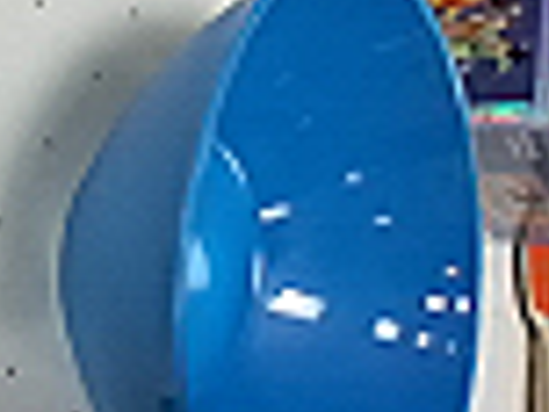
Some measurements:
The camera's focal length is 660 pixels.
Question: Which is farther out, pixel 148,3 or pixel 328,198?
Answer: pixel 328,198

Question: How much distance separates the camera from pixel 335,299, in millimeters? Number only.
Answer: 226

Question: What distance is pixel 249,285 from the camera at, in millimeters? Number only.
Answer: 227

Question: For the log: distance between pixel 314,234 and pixel 25,10, in millimeters? Number only.
Answer: 120

Question: How do pixel 451,83 and pixel 25,10 compare, which is closer to the camera?
Answer: pixel 25,10

